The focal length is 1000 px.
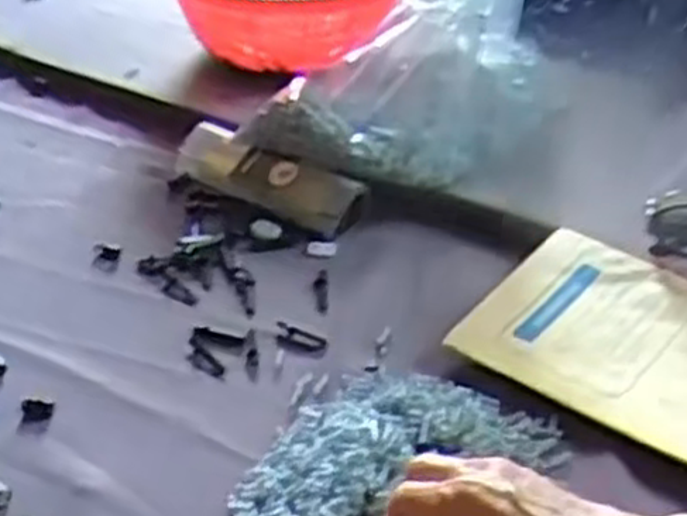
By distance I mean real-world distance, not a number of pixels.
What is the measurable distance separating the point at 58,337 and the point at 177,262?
9.8 cm

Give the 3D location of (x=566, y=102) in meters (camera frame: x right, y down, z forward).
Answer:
(0.168, -0.118, 0.792)

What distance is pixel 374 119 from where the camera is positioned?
745mm

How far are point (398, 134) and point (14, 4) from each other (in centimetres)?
55.4

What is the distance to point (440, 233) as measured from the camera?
706 mm

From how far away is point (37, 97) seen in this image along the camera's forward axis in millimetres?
902

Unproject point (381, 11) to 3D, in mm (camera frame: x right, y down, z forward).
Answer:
(29, -196, 823)

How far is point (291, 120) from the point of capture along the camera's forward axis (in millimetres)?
740

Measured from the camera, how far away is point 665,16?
0.91 m

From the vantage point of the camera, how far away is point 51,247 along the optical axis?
2.315 feet

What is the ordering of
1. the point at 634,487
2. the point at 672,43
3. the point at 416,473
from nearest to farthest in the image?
the point at 416,473 < the point at 634,487 < the point at 672,43

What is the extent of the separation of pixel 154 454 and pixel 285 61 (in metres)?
0.47

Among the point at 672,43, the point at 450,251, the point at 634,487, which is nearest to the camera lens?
the point at 634,487

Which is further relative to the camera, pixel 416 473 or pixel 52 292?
pixel 52 292

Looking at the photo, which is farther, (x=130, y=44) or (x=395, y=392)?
(x=130, y=44)

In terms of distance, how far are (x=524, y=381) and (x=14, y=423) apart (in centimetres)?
28.8

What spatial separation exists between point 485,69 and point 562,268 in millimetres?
191

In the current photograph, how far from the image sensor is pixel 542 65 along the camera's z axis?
32.87 inches

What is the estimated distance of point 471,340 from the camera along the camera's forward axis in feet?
1.93

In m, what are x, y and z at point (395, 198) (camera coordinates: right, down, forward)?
(0.036, -0.042, 0.713)

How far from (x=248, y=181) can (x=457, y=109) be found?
15.8cm

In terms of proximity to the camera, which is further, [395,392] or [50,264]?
[50,264]

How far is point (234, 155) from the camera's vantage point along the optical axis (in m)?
0.76
